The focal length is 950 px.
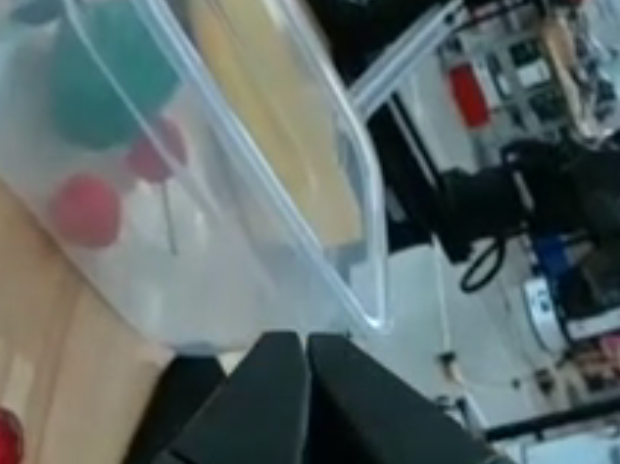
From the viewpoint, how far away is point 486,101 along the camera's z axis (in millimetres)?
5002

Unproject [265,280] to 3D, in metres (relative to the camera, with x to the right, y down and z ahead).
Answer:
(-0.015, 0.015, 0.305)

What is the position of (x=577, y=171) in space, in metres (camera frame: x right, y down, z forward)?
(0.234, -0.054, 0.864)

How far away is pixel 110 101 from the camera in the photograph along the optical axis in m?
0.27

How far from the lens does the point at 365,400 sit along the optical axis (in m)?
0.09

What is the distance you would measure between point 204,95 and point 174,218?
51 mm

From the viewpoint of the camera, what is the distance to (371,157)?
1.309 ft

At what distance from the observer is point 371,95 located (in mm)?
737

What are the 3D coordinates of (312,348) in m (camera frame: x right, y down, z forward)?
(0.000, 0.012, 0.100)

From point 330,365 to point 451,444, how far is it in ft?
0.07

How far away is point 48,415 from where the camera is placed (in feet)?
0.93

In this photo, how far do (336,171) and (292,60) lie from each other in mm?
51

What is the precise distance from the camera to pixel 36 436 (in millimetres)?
276

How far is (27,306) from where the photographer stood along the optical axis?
293mm

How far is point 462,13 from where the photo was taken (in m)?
0.76

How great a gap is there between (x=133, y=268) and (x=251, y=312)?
42mm

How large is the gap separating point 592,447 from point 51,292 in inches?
136.98

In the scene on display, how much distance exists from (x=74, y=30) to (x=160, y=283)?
0.10m
